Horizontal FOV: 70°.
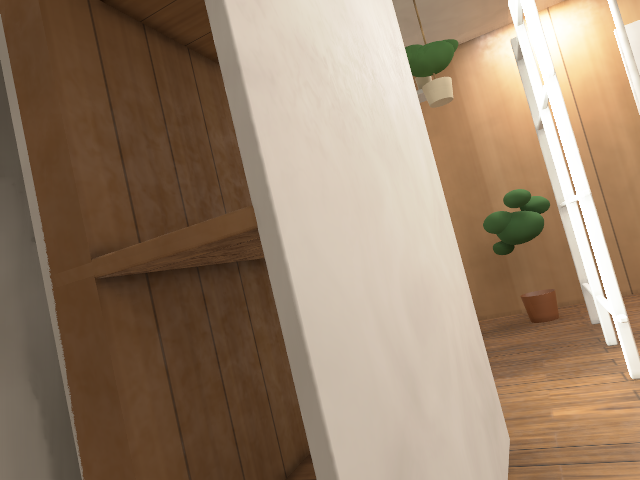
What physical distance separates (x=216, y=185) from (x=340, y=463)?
0.653 m

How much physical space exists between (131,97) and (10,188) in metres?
0.273

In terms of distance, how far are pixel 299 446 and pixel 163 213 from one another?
1.986 ft

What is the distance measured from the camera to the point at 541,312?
405.2cm

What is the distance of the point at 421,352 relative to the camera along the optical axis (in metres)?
0.962

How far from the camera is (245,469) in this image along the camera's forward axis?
2.782 feet

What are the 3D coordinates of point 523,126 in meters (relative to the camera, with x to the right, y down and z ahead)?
(2.099, -1.170, 4.670)

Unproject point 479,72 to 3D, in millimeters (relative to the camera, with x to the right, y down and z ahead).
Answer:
(1701, -1786, 4830)

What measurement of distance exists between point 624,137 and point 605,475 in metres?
3.838

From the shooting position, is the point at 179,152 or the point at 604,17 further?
the point at 604,17

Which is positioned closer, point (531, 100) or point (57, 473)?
point (57, 473)

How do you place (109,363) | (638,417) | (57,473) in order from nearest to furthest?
(109,363)
(57,473)
(638,417)

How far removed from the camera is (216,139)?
104.0 centimetres

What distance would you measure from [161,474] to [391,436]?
1.150 ft

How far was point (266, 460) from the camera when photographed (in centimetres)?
91.0

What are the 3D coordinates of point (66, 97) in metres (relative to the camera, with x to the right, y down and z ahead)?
(-0.390, -0.219, 0.697)

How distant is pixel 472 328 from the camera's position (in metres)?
1.682

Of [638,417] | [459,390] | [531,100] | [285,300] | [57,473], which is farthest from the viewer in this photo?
[531,100]

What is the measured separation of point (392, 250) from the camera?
960 millimetres

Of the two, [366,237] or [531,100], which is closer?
[366,237]

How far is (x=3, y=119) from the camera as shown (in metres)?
0.840

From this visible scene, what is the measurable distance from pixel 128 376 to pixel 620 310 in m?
2.418

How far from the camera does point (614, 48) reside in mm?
4332
